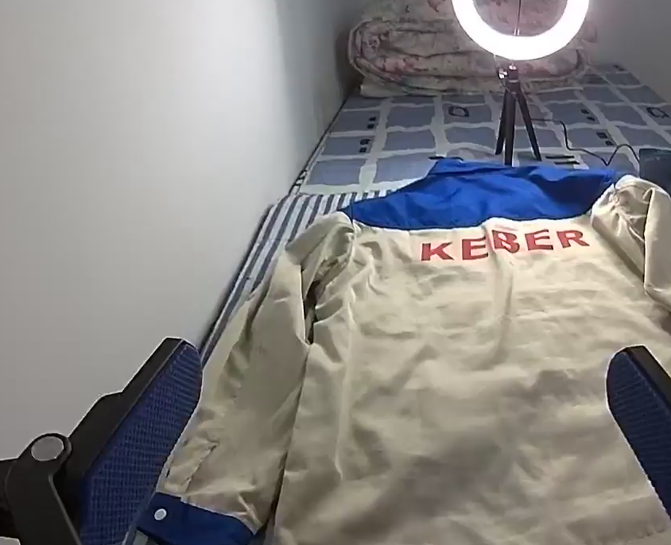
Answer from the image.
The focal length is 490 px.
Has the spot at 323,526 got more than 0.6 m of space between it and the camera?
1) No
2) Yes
1) No
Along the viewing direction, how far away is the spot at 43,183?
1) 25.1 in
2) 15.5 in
2) 15.5 in
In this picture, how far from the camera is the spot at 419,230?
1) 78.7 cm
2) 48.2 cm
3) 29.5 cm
1) 78.7 cm
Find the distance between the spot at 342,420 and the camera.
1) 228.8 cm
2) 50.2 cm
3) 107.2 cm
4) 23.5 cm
2) 50.2 cm
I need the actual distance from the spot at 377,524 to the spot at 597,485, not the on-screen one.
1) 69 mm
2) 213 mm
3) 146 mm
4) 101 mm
2) 213 mm
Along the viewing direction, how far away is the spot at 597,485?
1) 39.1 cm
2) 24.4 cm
1) 39.1 cm
